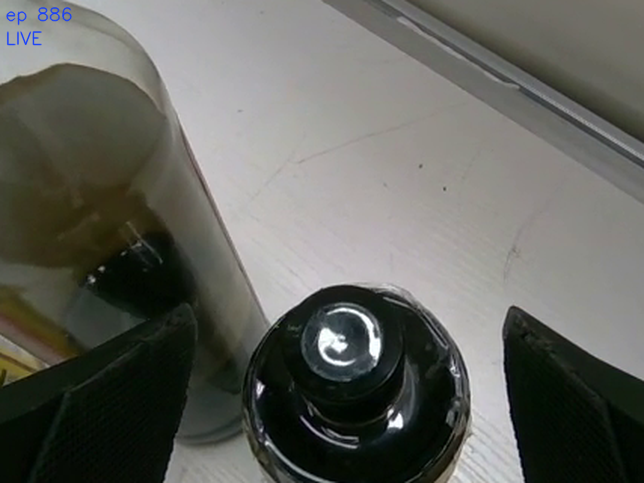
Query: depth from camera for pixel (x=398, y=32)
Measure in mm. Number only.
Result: 364
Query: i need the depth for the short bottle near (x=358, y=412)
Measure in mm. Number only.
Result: 127
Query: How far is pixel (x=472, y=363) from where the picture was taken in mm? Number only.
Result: 257
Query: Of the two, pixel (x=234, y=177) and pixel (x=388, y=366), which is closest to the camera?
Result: pixel (x=388, y=366)
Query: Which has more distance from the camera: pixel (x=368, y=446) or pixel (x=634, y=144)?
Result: pixel (x=634, y=144)
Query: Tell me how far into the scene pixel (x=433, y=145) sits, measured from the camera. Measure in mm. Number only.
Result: 316
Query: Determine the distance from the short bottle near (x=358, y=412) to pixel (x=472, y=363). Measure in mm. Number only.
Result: 144
